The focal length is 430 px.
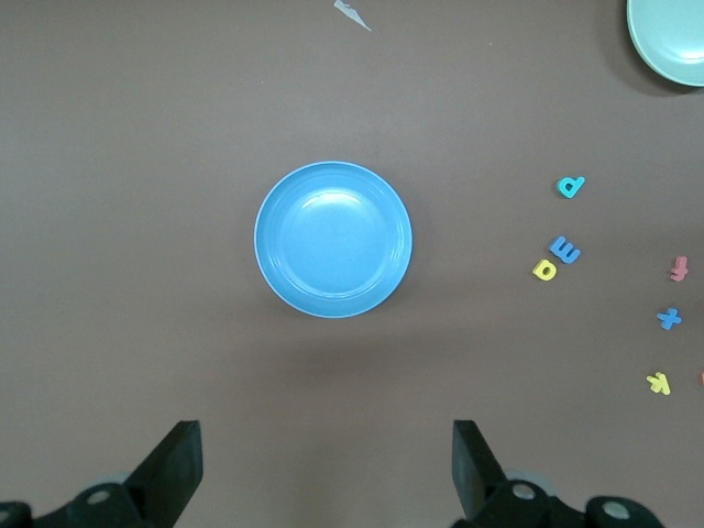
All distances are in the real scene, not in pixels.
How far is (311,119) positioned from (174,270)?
26.7 centimetres

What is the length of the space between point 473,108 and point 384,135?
0.384 feet

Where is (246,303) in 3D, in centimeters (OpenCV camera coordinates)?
(-14.6, 4.6, 57.2)

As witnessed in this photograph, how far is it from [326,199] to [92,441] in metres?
0.479

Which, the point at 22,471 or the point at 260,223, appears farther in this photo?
the point at 22,471

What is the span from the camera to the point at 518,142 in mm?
541

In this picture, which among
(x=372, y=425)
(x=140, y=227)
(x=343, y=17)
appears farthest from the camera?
(x=372, y=425)

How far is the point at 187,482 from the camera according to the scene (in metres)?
0.138

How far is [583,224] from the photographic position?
55.9 cm

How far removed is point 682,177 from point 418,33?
389 mm

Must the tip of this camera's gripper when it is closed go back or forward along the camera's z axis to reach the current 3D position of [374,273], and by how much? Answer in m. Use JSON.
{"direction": "forward", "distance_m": 0.393}

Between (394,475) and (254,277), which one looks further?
(394,475)

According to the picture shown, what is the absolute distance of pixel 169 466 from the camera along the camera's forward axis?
0.124 meters

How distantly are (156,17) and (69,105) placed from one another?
0.507 ft

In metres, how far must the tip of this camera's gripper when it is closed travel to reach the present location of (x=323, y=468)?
0.503

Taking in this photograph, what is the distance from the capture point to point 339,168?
0.524 metres

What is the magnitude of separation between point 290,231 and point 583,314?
1.348 feet

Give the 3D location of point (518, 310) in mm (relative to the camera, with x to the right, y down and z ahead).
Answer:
(222, 57, 577)

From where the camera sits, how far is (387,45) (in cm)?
52.2

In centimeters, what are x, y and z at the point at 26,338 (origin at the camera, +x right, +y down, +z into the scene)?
(-44.9, 9.5, 57.8)

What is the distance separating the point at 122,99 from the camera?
52.9 centimetres

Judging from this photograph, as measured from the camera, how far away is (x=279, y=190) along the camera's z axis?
53.1 centimetres

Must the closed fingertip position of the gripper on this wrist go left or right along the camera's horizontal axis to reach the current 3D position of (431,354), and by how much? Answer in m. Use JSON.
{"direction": "right", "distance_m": 0.115}

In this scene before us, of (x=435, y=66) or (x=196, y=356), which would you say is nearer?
(x=435, y=66)

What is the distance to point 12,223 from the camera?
0.552 metres

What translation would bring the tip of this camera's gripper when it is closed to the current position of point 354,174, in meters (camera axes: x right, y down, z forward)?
(0.010, -0.179, 0.364)

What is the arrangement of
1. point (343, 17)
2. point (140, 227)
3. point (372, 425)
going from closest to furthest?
point (343, 17)
point (140, 227)
point (372, 425)
